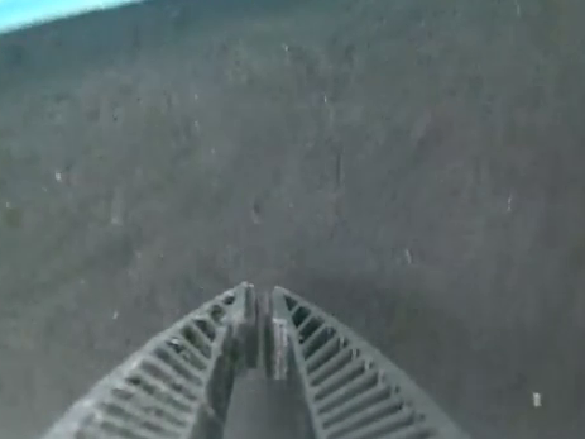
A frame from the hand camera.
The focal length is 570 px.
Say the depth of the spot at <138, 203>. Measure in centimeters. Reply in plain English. The distance between the lens and the spot at <138, 203> is 14.5 centimeters.
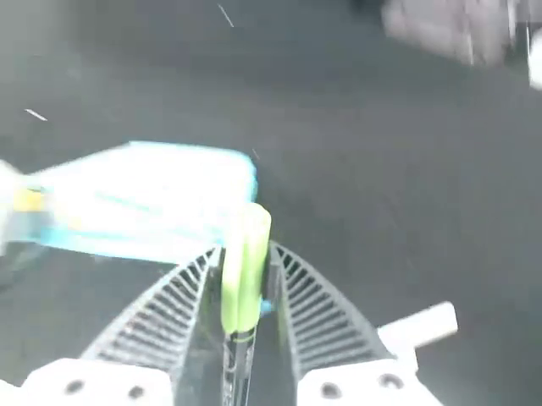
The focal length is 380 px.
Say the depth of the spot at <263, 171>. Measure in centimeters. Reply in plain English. The distance between the lens and the spot at <263, 171> is 39.6 centimeters.
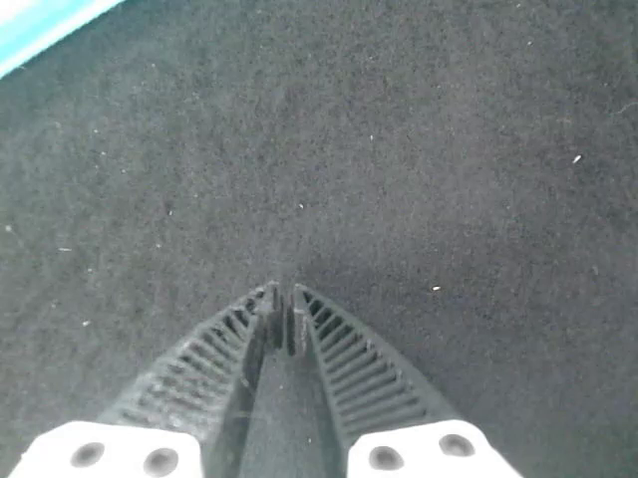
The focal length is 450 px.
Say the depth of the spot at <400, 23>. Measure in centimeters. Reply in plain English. The distance between the lens and the spot at <400, 23> is 14.2 centimeters.
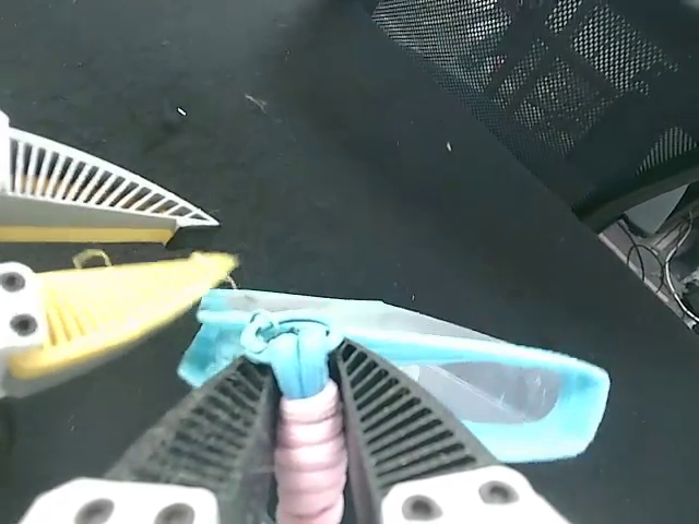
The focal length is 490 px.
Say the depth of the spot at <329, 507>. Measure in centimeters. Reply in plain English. The distance between the lens and the spot at <329, 507> is 11.6 centimeters.
